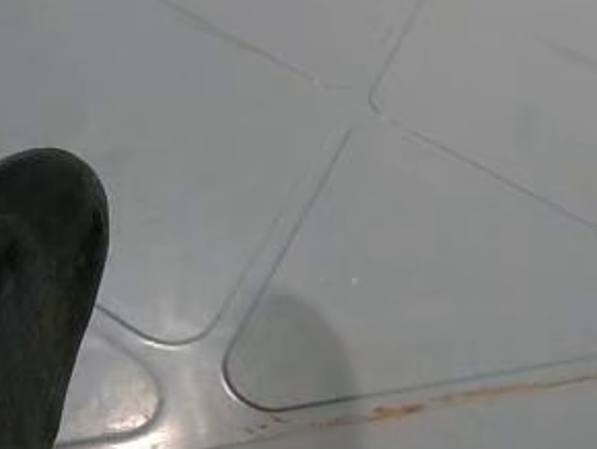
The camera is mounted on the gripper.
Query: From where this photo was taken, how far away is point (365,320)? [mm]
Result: 171 mm
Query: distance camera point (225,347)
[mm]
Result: 155 mm
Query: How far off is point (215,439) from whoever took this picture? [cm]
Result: 14.0 cm
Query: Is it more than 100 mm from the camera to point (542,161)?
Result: yes
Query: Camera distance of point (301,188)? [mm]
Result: 199 mm
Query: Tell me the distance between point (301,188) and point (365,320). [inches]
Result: 1.6 in
